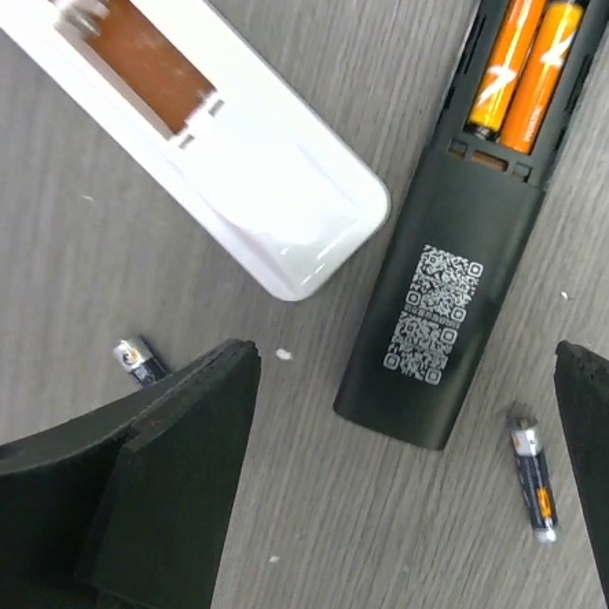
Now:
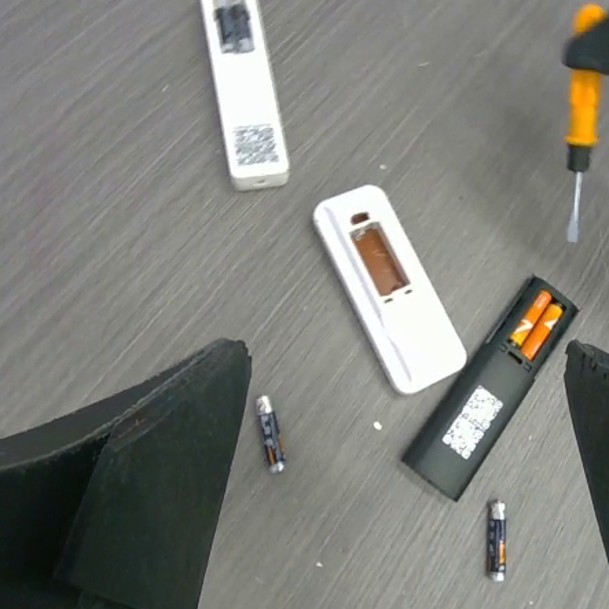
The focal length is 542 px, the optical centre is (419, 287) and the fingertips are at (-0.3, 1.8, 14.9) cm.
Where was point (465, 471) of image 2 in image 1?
[443, 405]
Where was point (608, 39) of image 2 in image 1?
out of view
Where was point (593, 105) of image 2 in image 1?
out of view
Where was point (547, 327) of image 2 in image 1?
[551, 65]
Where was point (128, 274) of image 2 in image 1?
out of view
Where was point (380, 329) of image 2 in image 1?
[199, 202]
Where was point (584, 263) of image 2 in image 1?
out of view
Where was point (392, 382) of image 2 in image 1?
[266, 290]
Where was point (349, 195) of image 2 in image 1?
out of view
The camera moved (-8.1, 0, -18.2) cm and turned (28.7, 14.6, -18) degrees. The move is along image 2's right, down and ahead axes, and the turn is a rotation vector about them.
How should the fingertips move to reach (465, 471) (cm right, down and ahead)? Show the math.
Match in image 1: (443, 405)
Lens distortion: small
Without the rotation = (443, 405) rotated by (-28.7, -14.6, 18) degrees = (184, 742)
Parallax in x = 184 − 465 = -281 px
Pixels from centre = 184 − 419 = -235 px
Depth = (focal length × move right − pixels from centre × move ahead) / parallax = (542 × (-8.1) − (-235) × (-18.2)) / (-281) = (-4390.2 − 4277) / (-281) = -8667.2 / (-281) = 30.8 cm
Right of the camera = (x − centre x) × depth / focal length = (465 − 419) × 30.8 / 542 = 2.6 cm
Down from the camera = (y − centre y) × depth / focal length = (471 − 287) × 30.8 / 542 = 10.5 cm
From the fingertips = (right, down, depth) − fingertips = (2.6, 10.5, 30.8) − (-0.3, 1.8, 14.9) = (2.9, 8.7, 15.9) cm
Between the fingers? no
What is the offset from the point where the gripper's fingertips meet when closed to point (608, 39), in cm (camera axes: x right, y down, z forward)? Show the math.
Match in image 1: out of view, so can't triangulate
Depth ≈ 27.8 cm
Right of the camera ≈ 9.8 cm
Down from the camera ≈ -12.9 cm
From the fingertips = (right, down, depth) − fingertips = (9.8, -12.9, 27.8) − (-0.3, 1.8, 14.9) = (10.1, -14.7, 12.9) cm
Between the fingers? no
